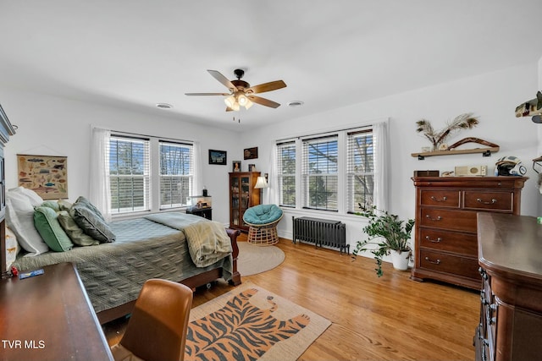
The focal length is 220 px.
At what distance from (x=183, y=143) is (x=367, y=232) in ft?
13.1

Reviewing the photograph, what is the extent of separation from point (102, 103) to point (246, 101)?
9.07 feet

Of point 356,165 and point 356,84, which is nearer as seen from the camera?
point 356,84

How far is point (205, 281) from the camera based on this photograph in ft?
8.59

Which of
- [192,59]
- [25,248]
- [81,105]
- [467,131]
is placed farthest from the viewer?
[81,105]

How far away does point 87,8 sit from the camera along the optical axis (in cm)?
164

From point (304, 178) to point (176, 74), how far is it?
3.01 m

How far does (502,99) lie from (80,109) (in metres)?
5.88

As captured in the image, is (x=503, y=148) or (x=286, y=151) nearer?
(x=503, y=148)

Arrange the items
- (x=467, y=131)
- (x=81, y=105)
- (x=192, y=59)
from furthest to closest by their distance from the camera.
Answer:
(x=81, y=105)
(x=467, y=131)
(x=192, y=59)

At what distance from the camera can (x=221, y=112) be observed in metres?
4.16

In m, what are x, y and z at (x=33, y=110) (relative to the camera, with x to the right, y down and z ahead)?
(-3.39, -1.00, 3.20)

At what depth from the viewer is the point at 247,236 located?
5086 mm

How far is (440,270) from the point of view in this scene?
8.93ft

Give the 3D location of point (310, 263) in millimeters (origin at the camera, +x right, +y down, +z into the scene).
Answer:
(620, 1306, 3523)

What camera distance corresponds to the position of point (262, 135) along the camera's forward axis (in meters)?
5.45

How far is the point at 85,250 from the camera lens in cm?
191

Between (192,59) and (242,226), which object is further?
(242,226)

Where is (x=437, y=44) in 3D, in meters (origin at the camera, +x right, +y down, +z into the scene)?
(1.58, -1.30, 2.13)

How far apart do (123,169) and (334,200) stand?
13.0ft

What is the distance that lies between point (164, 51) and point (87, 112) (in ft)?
7.95

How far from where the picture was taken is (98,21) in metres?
1.78

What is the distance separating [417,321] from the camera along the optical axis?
2.09 metres
